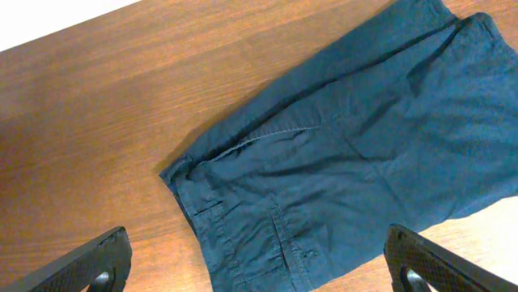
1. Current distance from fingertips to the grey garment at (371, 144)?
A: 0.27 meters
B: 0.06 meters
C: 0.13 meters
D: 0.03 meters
A
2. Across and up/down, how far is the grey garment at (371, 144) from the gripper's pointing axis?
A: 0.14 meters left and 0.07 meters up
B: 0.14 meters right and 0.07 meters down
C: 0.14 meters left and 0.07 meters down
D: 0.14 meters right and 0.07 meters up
B
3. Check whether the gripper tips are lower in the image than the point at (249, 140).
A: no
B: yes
B
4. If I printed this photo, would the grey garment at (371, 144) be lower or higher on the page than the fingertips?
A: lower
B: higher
B
